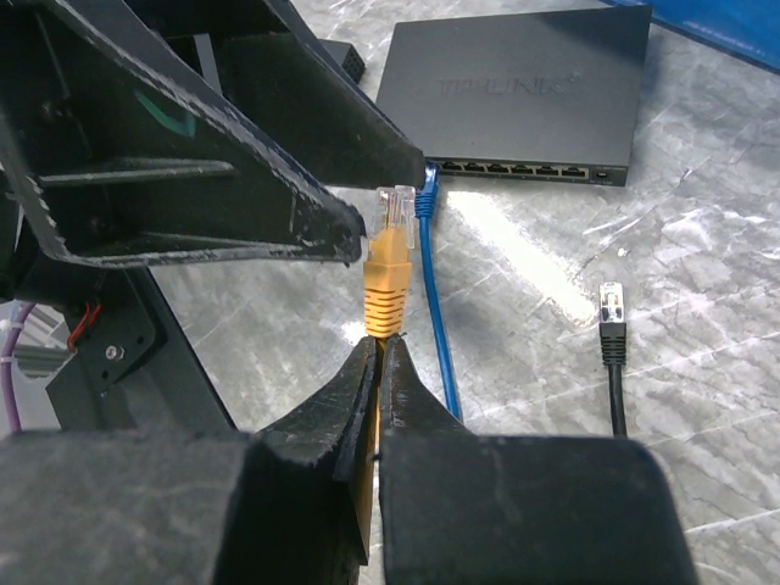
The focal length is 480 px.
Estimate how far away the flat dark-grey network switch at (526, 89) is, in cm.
29.2
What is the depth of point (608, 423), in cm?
24.7
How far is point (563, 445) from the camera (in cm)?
3.3
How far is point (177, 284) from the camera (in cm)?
37.2
